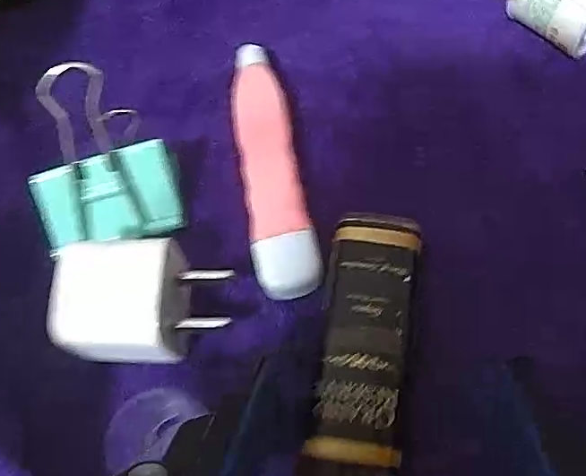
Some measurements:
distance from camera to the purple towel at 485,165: 16.0 cm
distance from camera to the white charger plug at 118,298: 12.5 cm
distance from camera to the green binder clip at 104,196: 15.1 cm
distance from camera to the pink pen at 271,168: 15.3 cm
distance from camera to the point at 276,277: 14.0 cm
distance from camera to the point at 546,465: 7.5 cm
